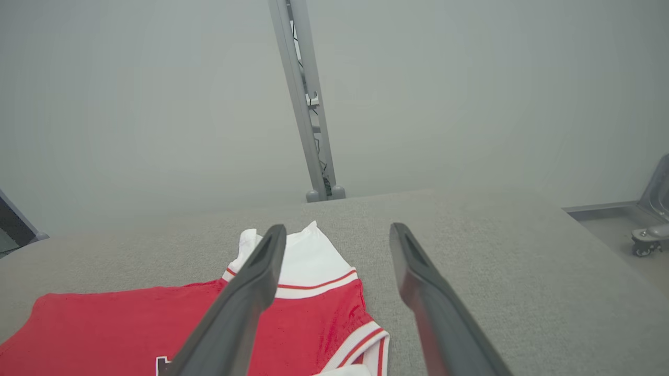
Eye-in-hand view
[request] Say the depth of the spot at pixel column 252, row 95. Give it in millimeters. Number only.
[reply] 623
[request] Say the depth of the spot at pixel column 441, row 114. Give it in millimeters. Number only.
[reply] 638
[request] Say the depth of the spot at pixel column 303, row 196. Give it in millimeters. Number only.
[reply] 777
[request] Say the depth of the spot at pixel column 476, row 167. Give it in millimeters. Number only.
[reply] 714
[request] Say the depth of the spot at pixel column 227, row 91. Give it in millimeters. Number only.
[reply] 617
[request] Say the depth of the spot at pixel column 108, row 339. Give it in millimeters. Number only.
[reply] 261
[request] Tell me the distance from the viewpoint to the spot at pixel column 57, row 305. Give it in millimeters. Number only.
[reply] 314
